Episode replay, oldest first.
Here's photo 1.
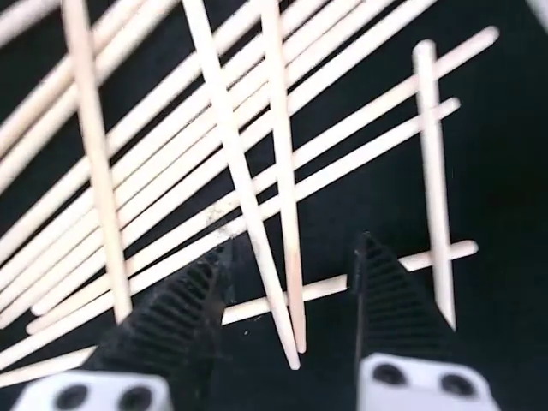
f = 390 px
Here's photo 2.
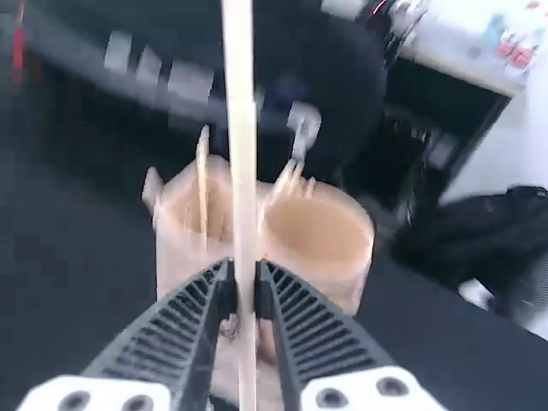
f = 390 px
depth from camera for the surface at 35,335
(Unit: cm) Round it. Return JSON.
{"value_cm": 33}
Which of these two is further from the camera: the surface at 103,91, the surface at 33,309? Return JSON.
{"value": "surface at 103,91"}
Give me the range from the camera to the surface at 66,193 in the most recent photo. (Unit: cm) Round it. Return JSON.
{"value_cm": 44}
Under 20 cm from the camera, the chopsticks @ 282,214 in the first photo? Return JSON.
{"value": true}
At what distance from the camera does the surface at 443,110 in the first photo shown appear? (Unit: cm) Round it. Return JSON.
{"value_cm": 14}
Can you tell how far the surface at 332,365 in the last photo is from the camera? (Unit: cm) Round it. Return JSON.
{"value_cm": 9}
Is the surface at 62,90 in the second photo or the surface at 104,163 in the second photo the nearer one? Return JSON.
{"value": "surface at 104,163 in the second photo"}
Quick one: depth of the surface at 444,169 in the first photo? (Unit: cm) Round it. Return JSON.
{"value_cm": 15}
